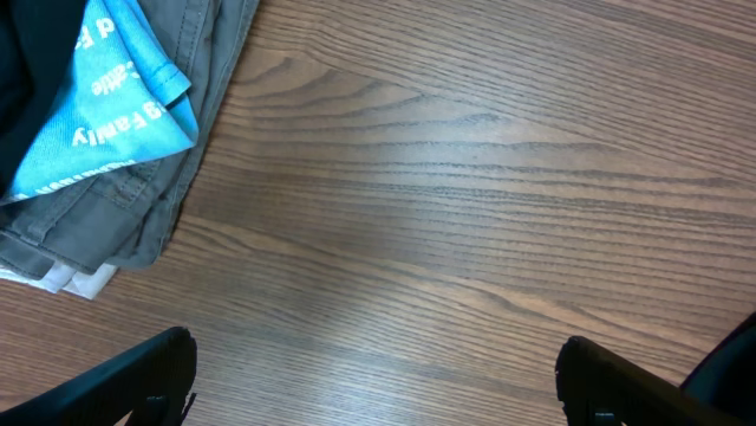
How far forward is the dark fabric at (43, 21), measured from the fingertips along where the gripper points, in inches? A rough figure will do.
4

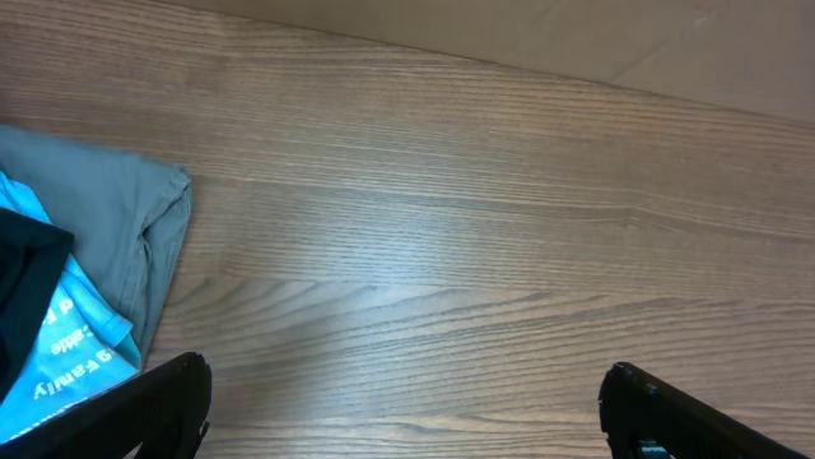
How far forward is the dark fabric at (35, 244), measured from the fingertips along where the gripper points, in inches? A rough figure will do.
5

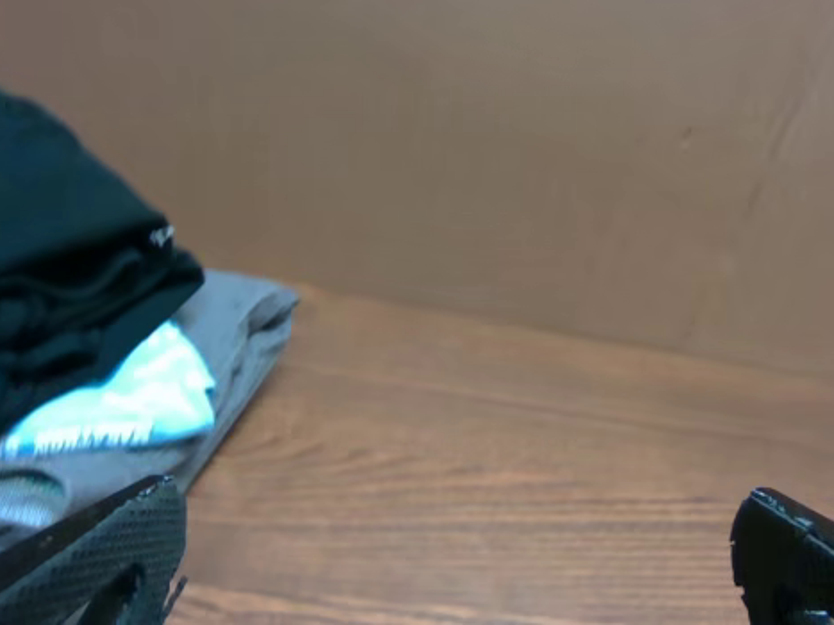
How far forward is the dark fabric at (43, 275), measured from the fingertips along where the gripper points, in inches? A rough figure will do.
7

